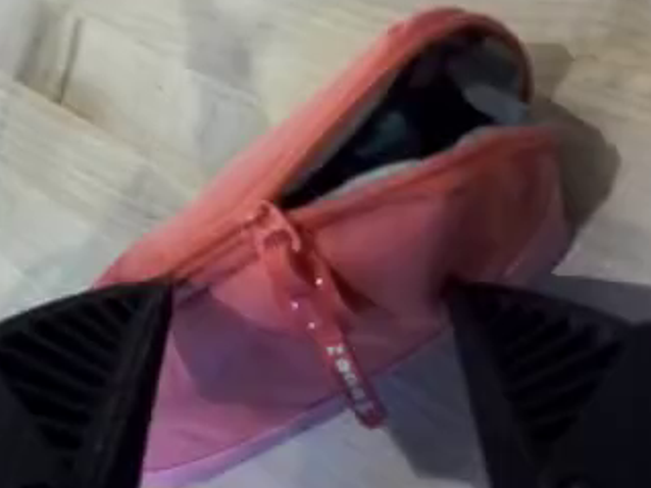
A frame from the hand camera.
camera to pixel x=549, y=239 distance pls ~0.224 m
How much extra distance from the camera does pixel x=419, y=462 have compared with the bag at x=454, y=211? ~0.069 m
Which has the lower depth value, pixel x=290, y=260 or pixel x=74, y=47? Pixel x=290, y=260
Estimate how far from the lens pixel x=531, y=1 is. ~0.247 m
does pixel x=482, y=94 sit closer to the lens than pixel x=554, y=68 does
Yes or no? Yes
